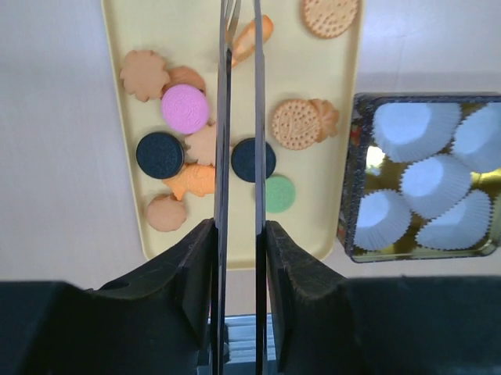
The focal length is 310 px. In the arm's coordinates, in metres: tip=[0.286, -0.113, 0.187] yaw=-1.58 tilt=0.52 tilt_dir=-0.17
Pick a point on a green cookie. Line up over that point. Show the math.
Green cookie: at (278, 194)
Going straight down, the gripper lands at: (232, 146)
Error right in the image ≈ 0.049 m
Error up in the image ≈ -0.056 m
Image right, in the arm's axes = (cos(yaw), sin(yaw)) = (cos(-1.58), sin(-1.58)) = (-0.009, -1.000)
Image up, in the arm's axes = (-sin(yaw), cos(yaw)) = (1.000, -0.009)
Move = error right * image right + error up * image up = 0.049 * (-0.009, -1.000) + (-0.056) * (1.000, -0.009) = (-0.056, -0.048) m
New position = tip + move = (0.286, -0.113) + (-0.056, -0.048) = (0.230, -0.161) m
Length of the move = sqrt((-0.056)^2 + (-0.048)^2) = 0.074 m
Already lined up (within 0.02 m)? 0.074 >= 0.02, so no
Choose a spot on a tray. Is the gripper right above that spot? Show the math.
Tray: at (134, 32)
Going straight down, the gripper lands at: (232, 146)
Error right in the image ≈ -0.081 m
Error up in the image ≈ 0.103 m
Image right, in the arm's axes = (cos(yaw), sin(yaw)) = (cos(-1.58), sin(-1.58)) = (-0.009, -1.000)
Image up, in the arm's axes = (-sin(yaw), cos(yaw)) = (1.000, -0.009)
Move = error right * image right + error up * image up = -0.081 * (-0.009, -1.000) + 0.103 * (1.000, -0.009) = (0.104, 0.080) m
New position = tip + move = (0.286, -0.113) + (0.104, 0.080) = (0.390, -0.033) m
Length of the move = sqrt(0.104^2 + 0.080^2) = 0.131 m
Lined up (within 0.02 m)? 0.131 >= 0.02, so no
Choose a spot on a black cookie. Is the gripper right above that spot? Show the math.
Black cookie: at (160, 153)
Going straight down, the gripper lands at: (232, 146)
Error right in the image ≈ -0.068 m
Error up in the image ≈ -0.002 m
Image right, in the arm's axes = (cos(yaw), sin(yaw)) = (cos(-1.58), sin(-1.58)) = (-0.009, -1.000)
Image up, in the arm's axes = (-sin(yaw), cos(yaw)) = (1.000, -0.009)
Move = error right * image right + error up * image up = -0.068 * (-0.009, -1.000) + (-0.002) * (1.000, -0.009) = (-0.001, 0.068) m
New position = tip + move = (0.286, -0.113) + (-0.001, 0.068) = (0.285, -0.045) m
Length of the move = sqrt((-0.001)^2 + 0.068^2) = 0.068 m
Lined up (within 0.02 m)? 0.068 >= 0.02, so no
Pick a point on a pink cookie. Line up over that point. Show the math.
Pink cookie: at (185, 108)
Going straight down, the gripper lands at: (232, 146)
Error right in the image ≈ -0.040 m
Error up in the image ≈ 0.040 m
Image right, in the arm's axes = (cos(yaw), sin(yaw)) = (cos(-1.58), sin(-1.58)) = (-0.009, -1.000)
Image up, in the arm's axes = (-sin(yaw), cos(yaw)) = (1.000, -0.009)
Move = error right * image right + error up * image up = -0.040 * (-0.009, -1.000) + 0.040 * (1.000, -0.009) = (0.040, 0.040) m
New position = tip + move = (0.286, -0.113) + (0.040, 0.040) = (0.326, -0.073) m
Length of the move = sqrt(0.040^2 + 0.040^2) = 0.057 m
Already lined up (within 0.02 m)? 0.057 >= 0.02, so no
